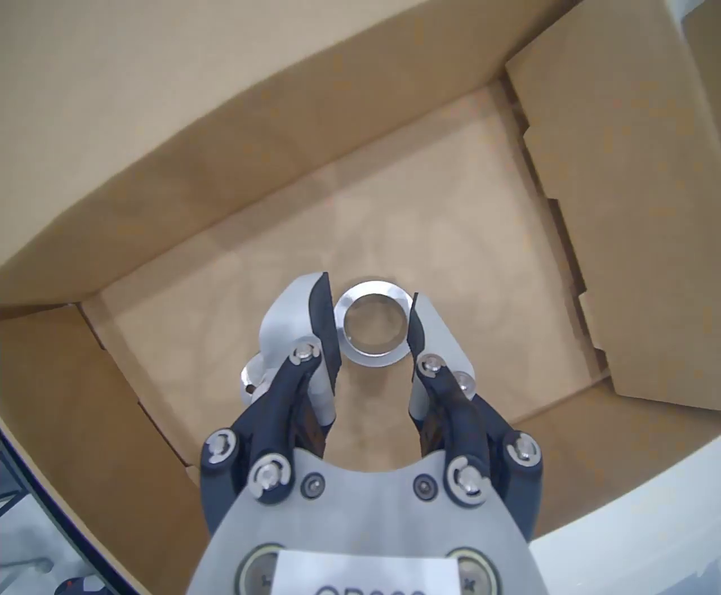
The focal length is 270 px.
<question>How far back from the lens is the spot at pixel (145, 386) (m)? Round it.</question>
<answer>approximately 0.17 m</answer>
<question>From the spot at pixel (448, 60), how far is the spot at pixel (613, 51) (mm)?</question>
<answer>approximately 72 mm</answer>
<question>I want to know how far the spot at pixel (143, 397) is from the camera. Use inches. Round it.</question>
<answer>approximately 7 in</answer>
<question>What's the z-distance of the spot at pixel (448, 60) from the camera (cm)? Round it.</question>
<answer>approximately 11 cm</answer>
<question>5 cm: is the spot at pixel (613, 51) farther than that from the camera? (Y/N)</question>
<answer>Y</answer>
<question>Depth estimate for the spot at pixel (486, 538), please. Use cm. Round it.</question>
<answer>approximately 5 cm</answer>
